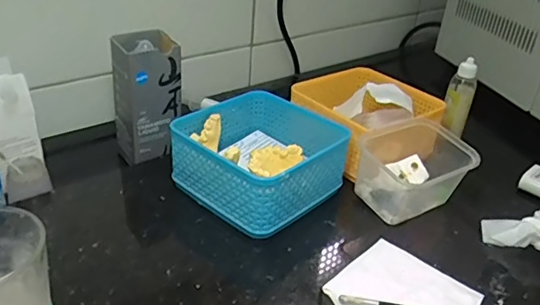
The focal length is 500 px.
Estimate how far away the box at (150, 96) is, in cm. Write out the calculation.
Opposite edges: (143, 30), (151, 159)
Actual size ~ 13.3 cm
Size in the image = sqrt((151 - 143)**2 + (159 - 30)**2) = 129 px
Depth = focal length * actual size / size in the image = 500 * 13.3 / 129 = 51.6 cm
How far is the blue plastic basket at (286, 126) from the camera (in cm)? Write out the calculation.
Opposite edges: (171, 161), (346, 161)
Actual size ~ 17.0 cm
Size in the image = 346 - 171 = 175 px
Depth = focal length * actual size / size in the image = 500 * 17.0 / 175 = 48.6 cm
